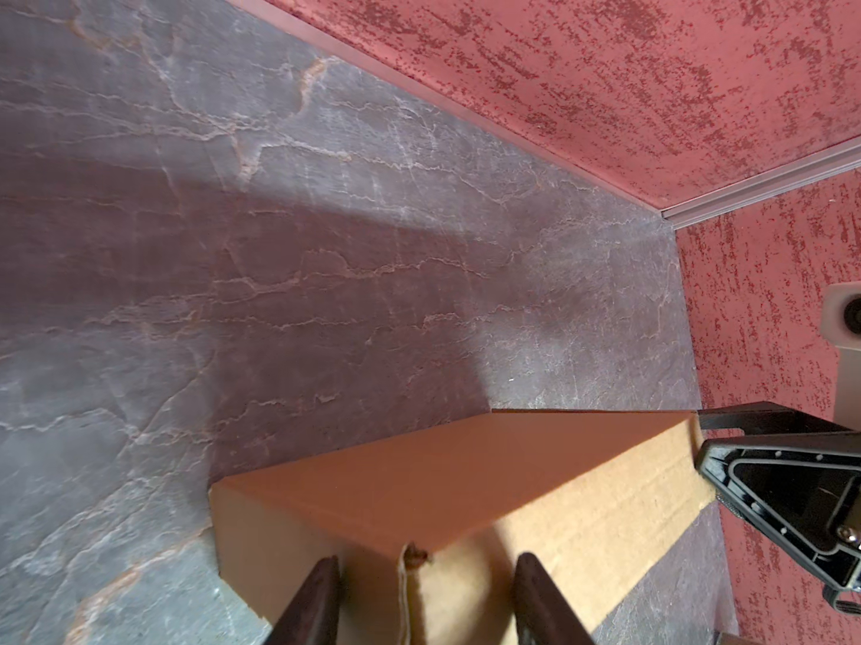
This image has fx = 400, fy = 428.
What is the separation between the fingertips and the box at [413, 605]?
1.9 centimetres
